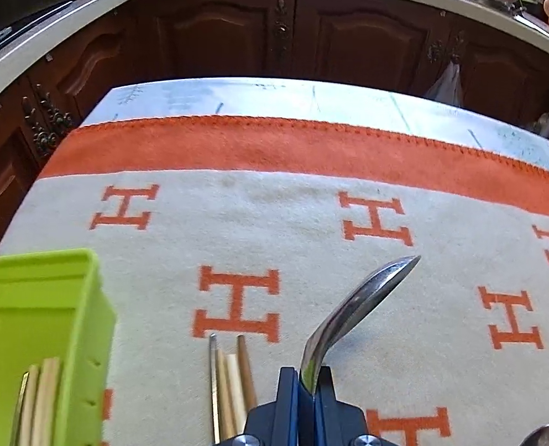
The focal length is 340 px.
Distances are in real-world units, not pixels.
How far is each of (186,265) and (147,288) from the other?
0.028 meters

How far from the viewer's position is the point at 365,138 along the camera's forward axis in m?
0.291

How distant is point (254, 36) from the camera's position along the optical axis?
0.711m

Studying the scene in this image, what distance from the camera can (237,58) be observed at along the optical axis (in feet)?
2.472

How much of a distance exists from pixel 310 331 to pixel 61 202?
0.217 m

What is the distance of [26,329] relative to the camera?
0.163m

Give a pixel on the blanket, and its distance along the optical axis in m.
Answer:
(466,261), 0.206 m

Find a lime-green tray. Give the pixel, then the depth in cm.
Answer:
(89, 305), 13.5 cm

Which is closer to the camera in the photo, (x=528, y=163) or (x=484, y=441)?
(x=484, y=441)

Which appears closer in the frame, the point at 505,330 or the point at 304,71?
the point at 505,330

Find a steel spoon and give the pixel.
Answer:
[355, 305]

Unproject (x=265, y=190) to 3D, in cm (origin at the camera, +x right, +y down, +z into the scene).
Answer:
(-0.7, -2.3, 24.0)

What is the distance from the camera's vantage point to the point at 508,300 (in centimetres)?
18.5

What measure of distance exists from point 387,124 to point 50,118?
1.534 ft

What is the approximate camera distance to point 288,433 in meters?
0.080

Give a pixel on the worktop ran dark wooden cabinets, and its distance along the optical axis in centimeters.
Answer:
(355,34), 69.8 centimeters

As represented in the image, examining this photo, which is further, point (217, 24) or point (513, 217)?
point (217, 24)

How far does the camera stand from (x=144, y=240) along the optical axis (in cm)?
21.0

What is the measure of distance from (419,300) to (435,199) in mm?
97

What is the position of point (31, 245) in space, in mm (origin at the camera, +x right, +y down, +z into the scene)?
(-184, 6, 209)

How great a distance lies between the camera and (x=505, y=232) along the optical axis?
0.743 feet
